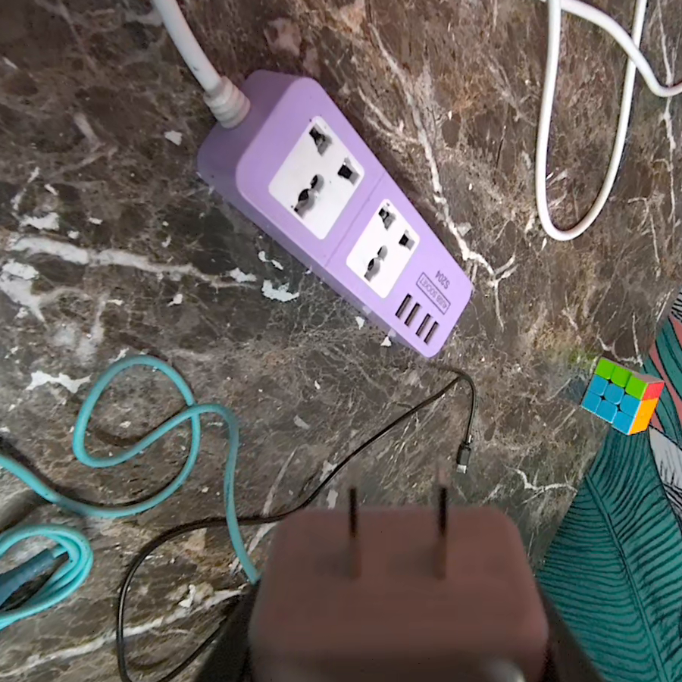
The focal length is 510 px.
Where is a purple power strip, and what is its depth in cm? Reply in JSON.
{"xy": [295, 168], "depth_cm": 19.2}
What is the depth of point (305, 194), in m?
0.205
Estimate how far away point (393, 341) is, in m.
0.312
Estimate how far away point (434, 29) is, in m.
0.255
